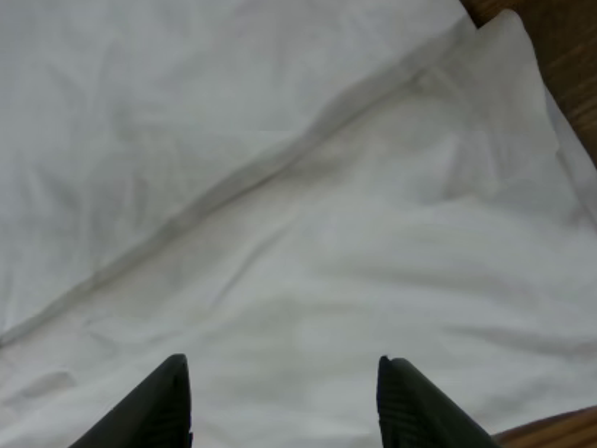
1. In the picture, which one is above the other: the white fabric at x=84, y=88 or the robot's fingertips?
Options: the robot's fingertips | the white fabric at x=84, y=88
the white fabric at x=84, y=88
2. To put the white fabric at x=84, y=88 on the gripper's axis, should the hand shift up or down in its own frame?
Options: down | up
up
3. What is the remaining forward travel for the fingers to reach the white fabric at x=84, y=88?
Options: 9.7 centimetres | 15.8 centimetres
9.7 centimetres
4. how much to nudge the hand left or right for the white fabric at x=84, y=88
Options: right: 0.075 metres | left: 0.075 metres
left: 0.075 metres
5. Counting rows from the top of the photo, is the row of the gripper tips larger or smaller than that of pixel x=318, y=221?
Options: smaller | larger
larger
